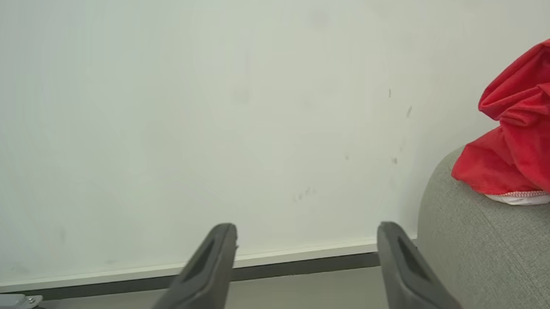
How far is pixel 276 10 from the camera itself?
2.003 ft

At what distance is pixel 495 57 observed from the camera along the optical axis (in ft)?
1.894

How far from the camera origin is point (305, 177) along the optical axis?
0.708 m

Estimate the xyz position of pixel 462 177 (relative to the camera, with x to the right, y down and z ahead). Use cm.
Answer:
(22.6, 2.5, 40.5)

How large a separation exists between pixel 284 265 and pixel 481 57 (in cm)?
57.1

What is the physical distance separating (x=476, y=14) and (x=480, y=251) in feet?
1.326

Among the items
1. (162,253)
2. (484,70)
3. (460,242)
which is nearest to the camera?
(460,242)

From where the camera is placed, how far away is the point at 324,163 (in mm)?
691

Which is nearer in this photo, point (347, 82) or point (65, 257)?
point (347, 82)

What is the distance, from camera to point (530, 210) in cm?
31.5

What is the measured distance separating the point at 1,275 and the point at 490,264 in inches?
44.05

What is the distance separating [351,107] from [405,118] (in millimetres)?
102

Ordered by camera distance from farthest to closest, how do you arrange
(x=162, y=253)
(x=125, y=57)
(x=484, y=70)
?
(x=162, y=253) → (x=125, y=57) → (x=484, y=70)

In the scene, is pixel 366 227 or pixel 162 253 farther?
pixel 162 253

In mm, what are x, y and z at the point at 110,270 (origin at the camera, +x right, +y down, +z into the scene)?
(-402, 284, 867)

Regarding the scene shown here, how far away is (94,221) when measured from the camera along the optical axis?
817mm

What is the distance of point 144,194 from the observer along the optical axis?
2.538 feet

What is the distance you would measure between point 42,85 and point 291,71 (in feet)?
1.497

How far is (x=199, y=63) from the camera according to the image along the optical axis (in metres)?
0.658

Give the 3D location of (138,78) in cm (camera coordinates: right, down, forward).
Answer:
(-23.7, -12.8, 68.4)

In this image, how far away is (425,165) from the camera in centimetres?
66.0

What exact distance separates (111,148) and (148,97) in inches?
5.46

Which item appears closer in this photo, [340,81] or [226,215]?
[340,81]
